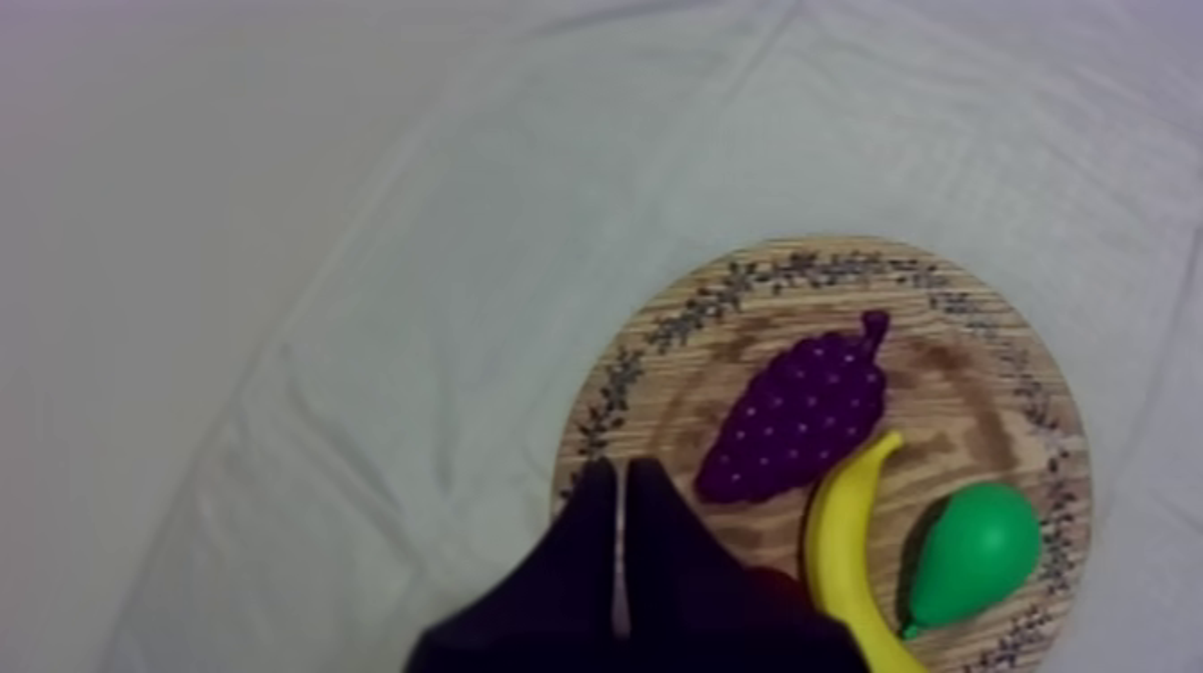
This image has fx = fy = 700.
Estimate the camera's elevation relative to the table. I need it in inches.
16.3 inches

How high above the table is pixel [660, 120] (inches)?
0.0 inches

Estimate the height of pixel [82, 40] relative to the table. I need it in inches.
10.7 inches

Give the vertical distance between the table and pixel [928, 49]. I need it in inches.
0.0 inches

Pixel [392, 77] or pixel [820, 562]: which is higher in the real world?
Pixel [392, 77]

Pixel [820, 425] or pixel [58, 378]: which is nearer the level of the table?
Pixel [820, 425]

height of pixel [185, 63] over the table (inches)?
8.0 inches

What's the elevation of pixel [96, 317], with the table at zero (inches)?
6.0 inches

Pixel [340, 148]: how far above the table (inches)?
2.1 inches

